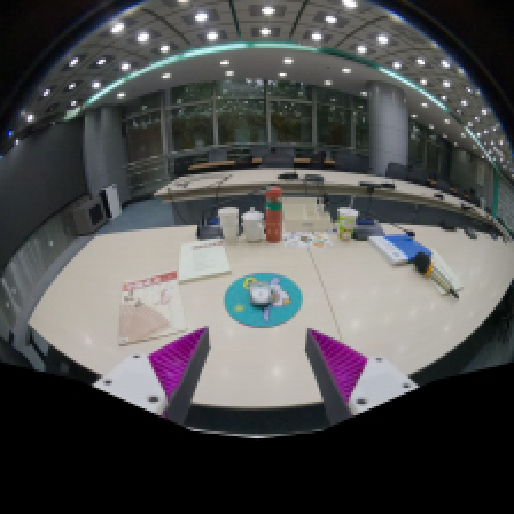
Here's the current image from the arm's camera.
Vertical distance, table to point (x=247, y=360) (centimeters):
0.0
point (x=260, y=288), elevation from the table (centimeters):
3.6
